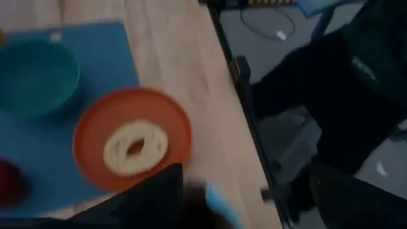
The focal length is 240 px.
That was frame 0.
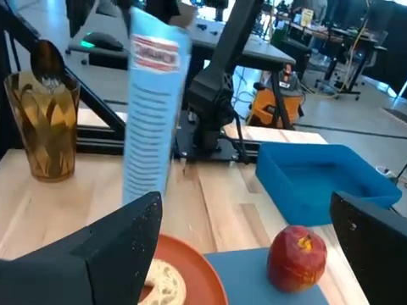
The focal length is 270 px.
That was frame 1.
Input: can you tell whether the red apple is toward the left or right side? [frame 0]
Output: left
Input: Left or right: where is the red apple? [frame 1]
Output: right
